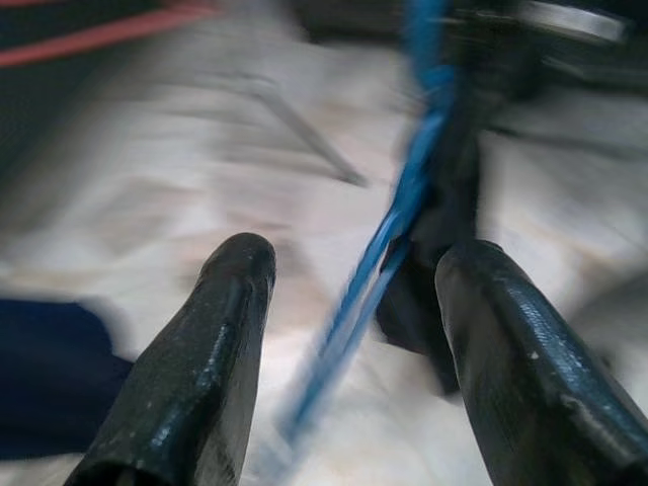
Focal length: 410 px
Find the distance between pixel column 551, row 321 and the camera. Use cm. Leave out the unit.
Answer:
6.5
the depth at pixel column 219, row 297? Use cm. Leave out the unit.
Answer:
6.8
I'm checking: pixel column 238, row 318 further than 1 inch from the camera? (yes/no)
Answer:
Yes.
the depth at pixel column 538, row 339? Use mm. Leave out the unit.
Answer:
62
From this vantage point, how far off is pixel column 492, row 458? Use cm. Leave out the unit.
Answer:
7.0
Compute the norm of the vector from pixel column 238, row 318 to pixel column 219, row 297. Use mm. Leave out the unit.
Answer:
5
